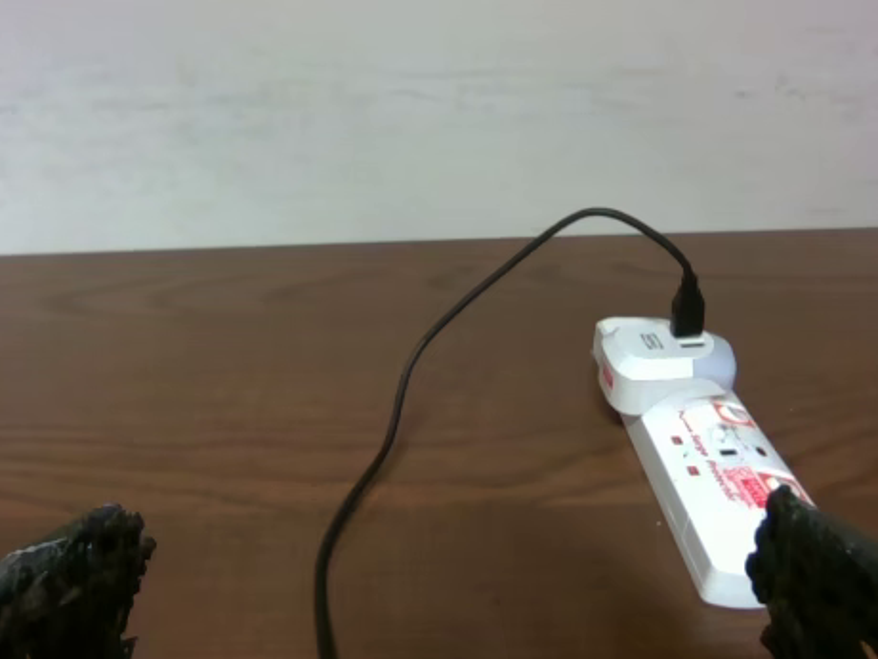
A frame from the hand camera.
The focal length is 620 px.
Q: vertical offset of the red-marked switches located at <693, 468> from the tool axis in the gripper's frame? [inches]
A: down 4.5 in
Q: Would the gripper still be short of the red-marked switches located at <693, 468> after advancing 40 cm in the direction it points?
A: nope
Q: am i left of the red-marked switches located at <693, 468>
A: yep
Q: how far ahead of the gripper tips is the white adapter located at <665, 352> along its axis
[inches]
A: 8.9 in
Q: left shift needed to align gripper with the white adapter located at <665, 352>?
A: nope
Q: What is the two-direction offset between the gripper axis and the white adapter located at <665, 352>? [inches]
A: right 4.8 in; down 3.0 in
